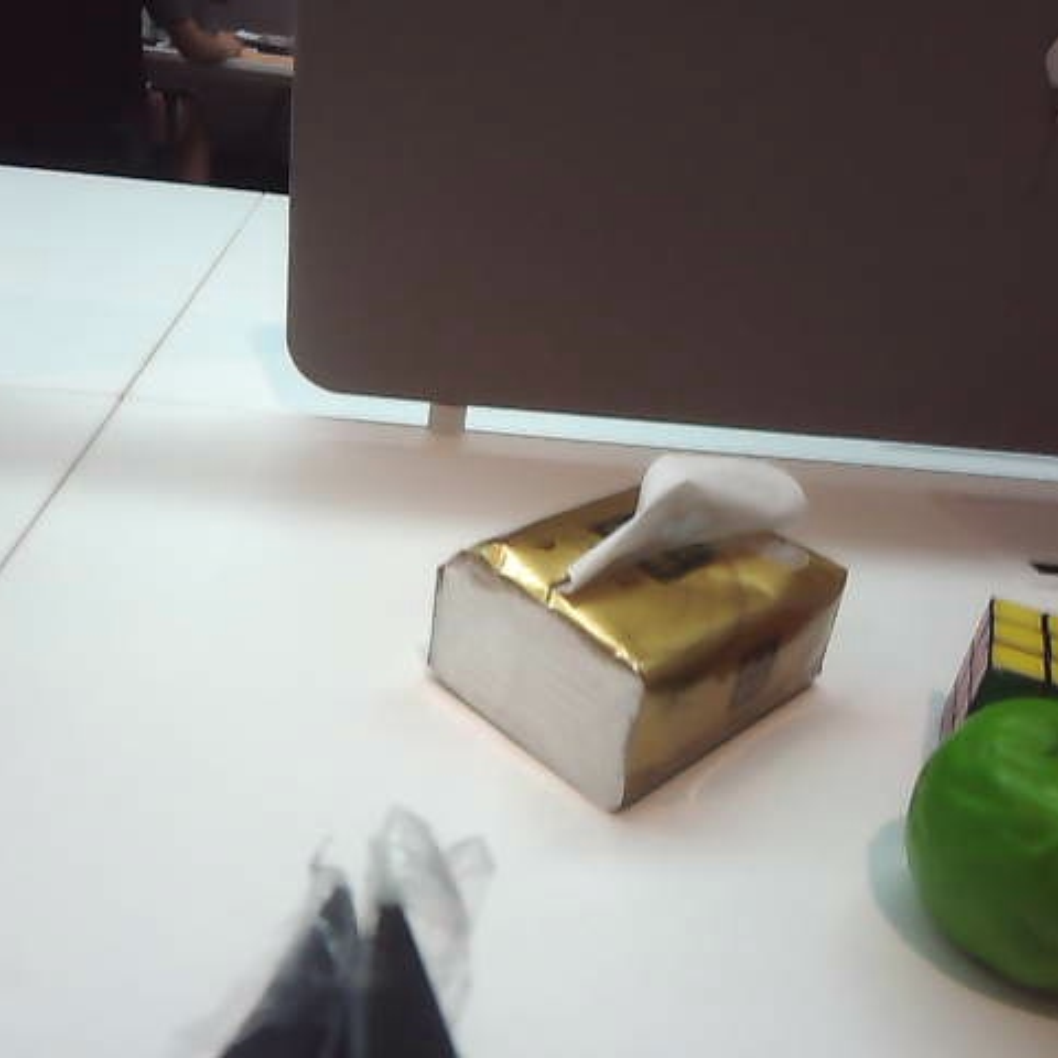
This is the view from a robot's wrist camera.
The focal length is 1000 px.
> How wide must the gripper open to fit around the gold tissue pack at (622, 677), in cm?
~13.3 cm
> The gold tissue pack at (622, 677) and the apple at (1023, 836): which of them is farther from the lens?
the gold tissue pack
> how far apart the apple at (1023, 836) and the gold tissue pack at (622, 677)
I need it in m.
~0.117 m
